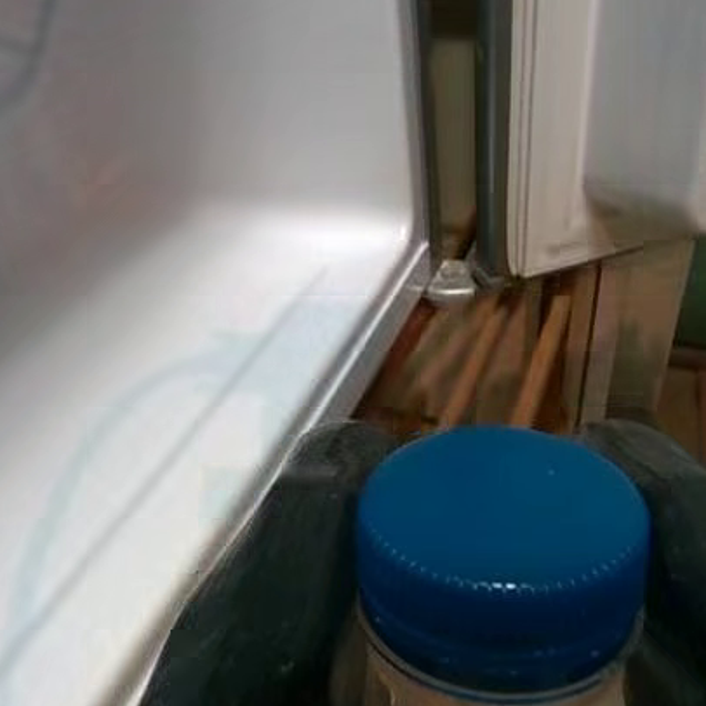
What's the z-distance of the blue cap from the camera (inches)? -> Maybe 2.6 inches.
Let me know whether the blue cap exceeds 0.58 inches in width. -> yes
